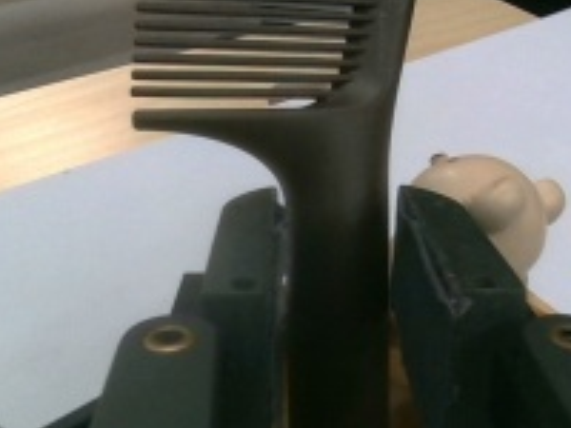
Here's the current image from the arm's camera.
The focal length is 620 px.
**Range to pixel 161,363, in cm? Format: JSON**
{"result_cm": 6.5}

**How far off is pixel 481,369 from whoever took this picture, in cm? Format: JSON**
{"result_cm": 7.4}

**I'd like the distance from the camera to pixel 426,332. I need it in cm. Format: JSON**
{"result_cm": 8.1}

**What's the camera depth reading for pixel 346,164, in cm? Format: JSON**
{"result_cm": 8.7}

**How far is pixel 566,78 from me, looking through this camera, in cm? Format: JSON**
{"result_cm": 36.5}

**Of the two, pixel 421,144 and pixel 495,332, which is closest to the camera? Format: JSON**
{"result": "pixel 495,332"}

